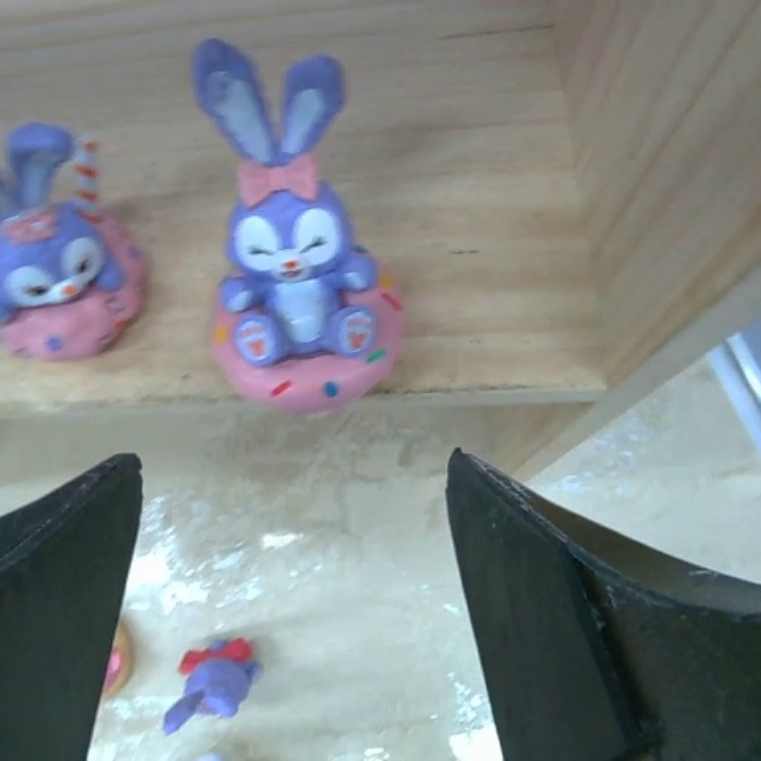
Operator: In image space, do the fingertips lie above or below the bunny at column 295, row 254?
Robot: In the picture, the fingertips are below the bunny at column 295, row 254.
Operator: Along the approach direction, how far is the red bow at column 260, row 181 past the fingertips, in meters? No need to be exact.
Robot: About 0.07m, forward only.
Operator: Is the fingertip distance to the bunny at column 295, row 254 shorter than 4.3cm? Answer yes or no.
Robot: no
